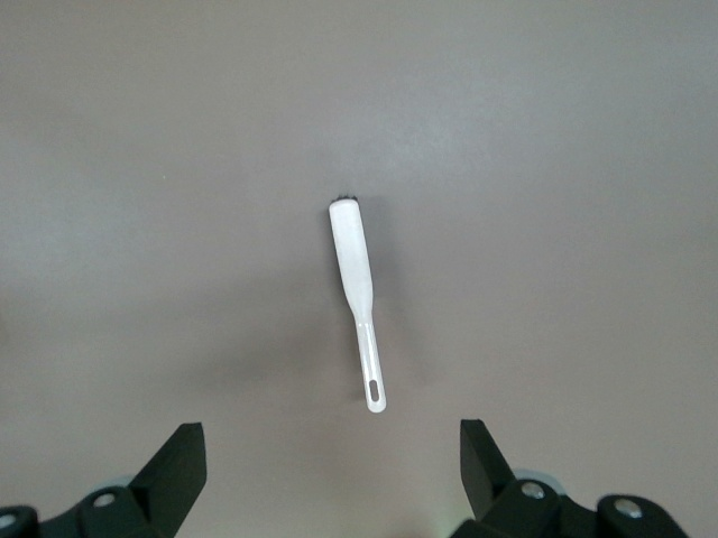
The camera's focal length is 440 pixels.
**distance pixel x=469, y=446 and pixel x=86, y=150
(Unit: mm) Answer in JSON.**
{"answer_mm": 641}

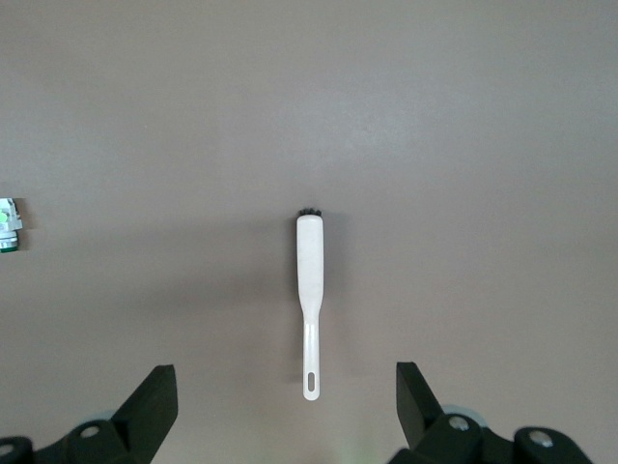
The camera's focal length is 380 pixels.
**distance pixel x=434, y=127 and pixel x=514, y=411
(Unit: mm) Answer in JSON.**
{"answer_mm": 515}

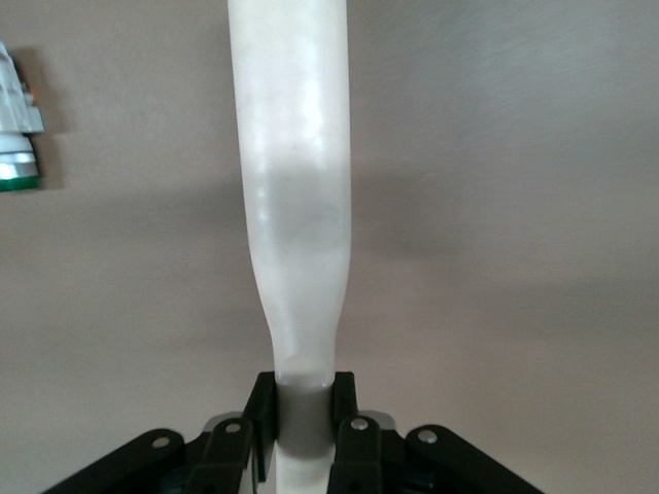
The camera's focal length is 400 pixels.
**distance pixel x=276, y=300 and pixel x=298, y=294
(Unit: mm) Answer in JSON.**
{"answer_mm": 9}

